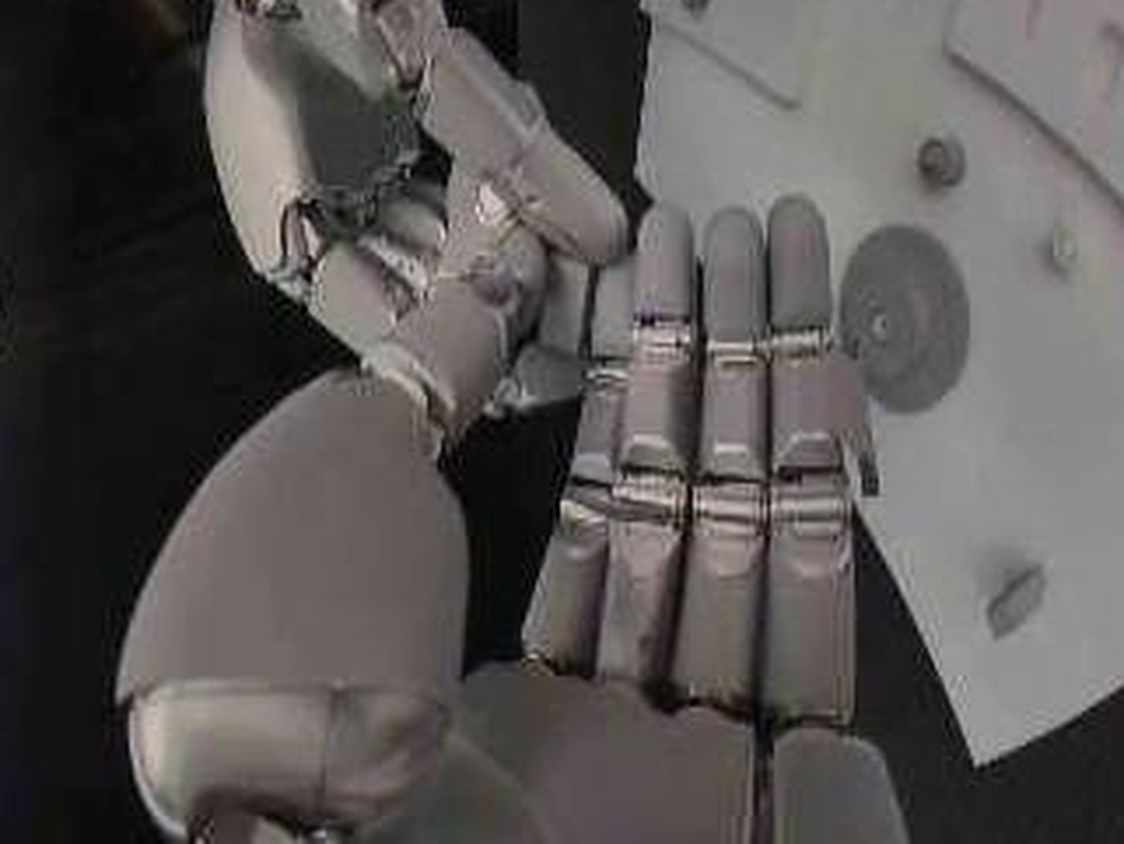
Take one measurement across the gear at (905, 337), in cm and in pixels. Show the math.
Real size ≈ 5.7 cm
Endpoints: (905, 225), (905, 411)
Size in the image = 411 − 225 = 186 px
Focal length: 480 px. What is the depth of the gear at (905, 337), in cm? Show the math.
Depth = focal length × real size / size in the image = 480 × 5.7 / 186 = 14.7 cm
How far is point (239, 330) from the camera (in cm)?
87.1
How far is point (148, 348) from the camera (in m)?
0.868
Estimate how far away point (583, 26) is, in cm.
39.7
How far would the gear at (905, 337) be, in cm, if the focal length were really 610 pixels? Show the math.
Depth = focal length × real size / size in the image = 610 × 5.7 / 186 = 18.7 cm
